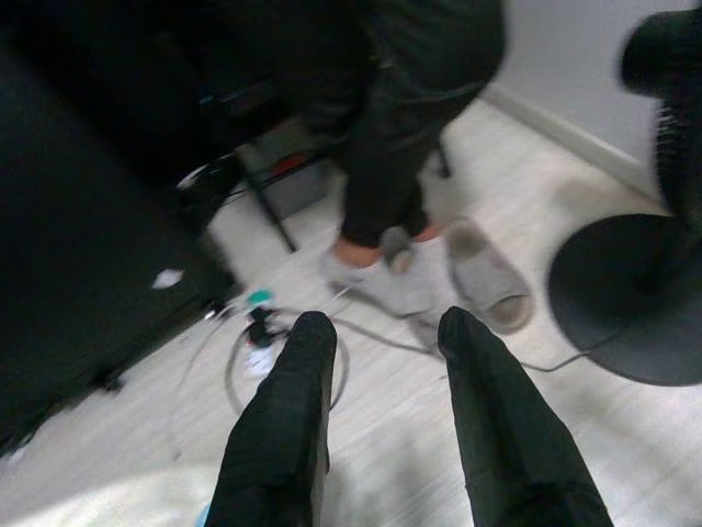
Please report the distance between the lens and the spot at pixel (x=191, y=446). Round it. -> about 82 centimetres
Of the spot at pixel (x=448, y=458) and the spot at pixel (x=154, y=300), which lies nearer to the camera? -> the spot at pixel (x=448, y=458)
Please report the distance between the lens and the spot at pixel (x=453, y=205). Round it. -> about 96 centimetres
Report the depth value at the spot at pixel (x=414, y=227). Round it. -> about 81 centimetres
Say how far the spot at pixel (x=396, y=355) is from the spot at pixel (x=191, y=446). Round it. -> about 41 centimetres
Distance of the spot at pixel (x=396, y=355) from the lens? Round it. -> about 82 centimetres
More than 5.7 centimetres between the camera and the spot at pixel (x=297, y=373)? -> yes
